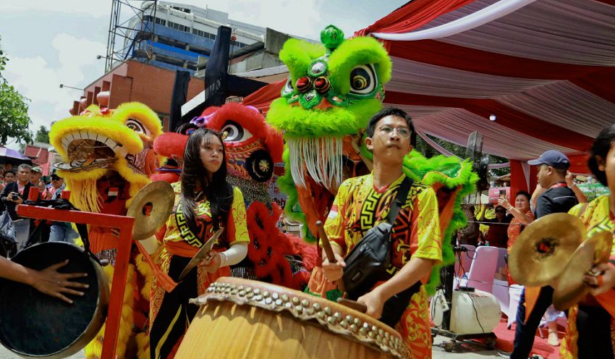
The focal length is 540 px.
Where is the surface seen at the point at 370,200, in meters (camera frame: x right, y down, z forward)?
(0.27, 0.09, 2.33)

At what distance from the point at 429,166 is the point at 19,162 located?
12744 mm

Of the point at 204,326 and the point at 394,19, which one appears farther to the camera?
the point at 394,19

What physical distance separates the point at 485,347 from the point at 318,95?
2694mm

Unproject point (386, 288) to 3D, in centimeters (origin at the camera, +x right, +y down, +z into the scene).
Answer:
(28, 38, 189)

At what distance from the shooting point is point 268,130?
14.2ft

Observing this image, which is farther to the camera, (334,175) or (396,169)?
(334,175)

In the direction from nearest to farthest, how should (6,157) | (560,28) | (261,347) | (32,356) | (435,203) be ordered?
(261,347)
(32,356)
(435,203)
(560,28)
(6,157)

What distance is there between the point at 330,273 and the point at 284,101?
1.72 meters

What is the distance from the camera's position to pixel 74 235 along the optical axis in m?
4.73

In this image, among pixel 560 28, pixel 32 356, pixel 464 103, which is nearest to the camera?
pixel 32 356

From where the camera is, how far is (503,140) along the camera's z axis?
311 inches

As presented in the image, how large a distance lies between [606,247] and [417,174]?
5.11 feet

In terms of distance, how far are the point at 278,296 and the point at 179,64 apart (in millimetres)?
47211

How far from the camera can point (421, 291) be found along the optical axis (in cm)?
229

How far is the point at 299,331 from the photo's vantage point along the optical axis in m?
1.35

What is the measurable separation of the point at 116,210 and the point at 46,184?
8.25m

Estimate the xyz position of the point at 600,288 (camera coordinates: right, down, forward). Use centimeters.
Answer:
(86, 32, 158)

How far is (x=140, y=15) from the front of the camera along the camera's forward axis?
2662cm

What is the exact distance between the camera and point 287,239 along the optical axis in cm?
415

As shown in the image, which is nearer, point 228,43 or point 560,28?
point 560,28

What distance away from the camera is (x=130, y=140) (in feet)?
13.6

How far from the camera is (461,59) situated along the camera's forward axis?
15.9ft
